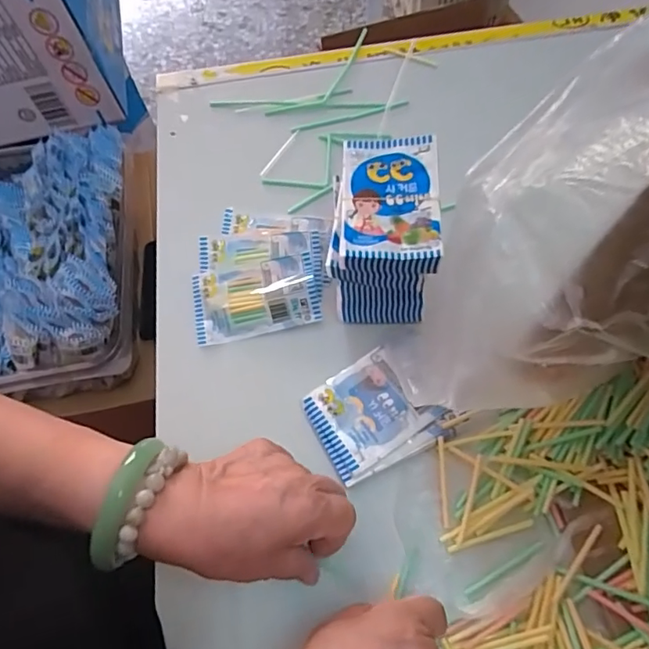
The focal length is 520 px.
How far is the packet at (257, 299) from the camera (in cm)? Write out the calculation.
Edges: (194, 311), (323, 287)
Real size ≈ 11.0 cm
Apparent size = √((323 − 194)² + (311 − 287)²) = 131 px
Depth = focal length × real size ÷ apparent size = 520 × 11.0 ÷ 131 = 43.7 cm
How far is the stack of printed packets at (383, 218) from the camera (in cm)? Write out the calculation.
Edges: (384, 139), (383, 324)
Real size ≈ 14.4 cm
Apparent size = √((384 − 383)² + (324 − 139)²) = 185 px
Depth = focal length × real size ÷ apparent size = 520 × 14.4 ÷ 185 = 40.5 cm
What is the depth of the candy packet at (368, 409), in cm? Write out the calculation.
Edges: (320, 444), (402, 390)
Real size ≈ 7.3 cm
Apparent size = √((402 − 320)² + (444 − 390)²) = 98 px
Depth = focal length × real size ÷ apparent size = 520 × 7.3 ÷ 98 = 38.7 cm
